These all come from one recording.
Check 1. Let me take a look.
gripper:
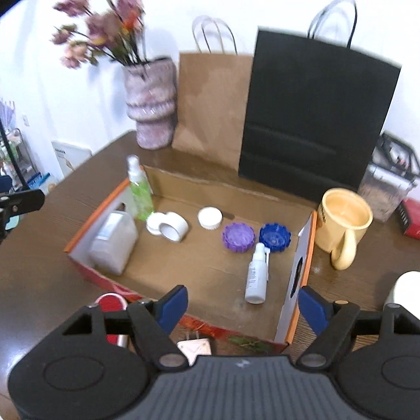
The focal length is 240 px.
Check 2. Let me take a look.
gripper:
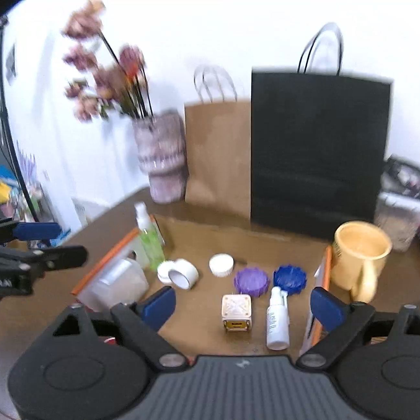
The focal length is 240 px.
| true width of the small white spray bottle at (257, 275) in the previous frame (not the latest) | 30 mm |
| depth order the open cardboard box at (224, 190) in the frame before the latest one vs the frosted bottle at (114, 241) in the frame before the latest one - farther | the open cardboard box |
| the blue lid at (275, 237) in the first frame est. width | 55 mm |
